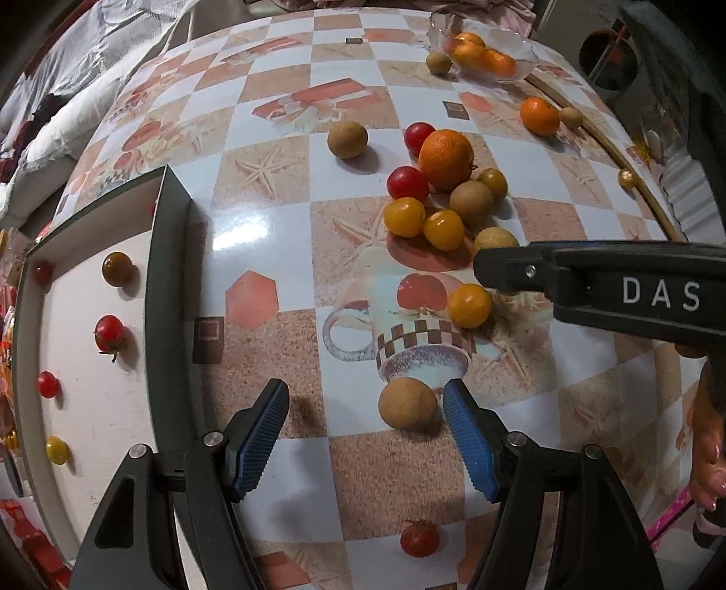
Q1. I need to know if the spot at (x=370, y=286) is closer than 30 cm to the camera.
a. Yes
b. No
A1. a.

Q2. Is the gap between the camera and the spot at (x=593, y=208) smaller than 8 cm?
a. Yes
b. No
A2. b.

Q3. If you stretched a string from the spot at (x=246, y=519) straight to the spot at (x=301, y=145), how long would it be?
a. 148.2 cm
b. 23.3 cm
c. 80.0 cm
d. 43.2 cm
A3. b.

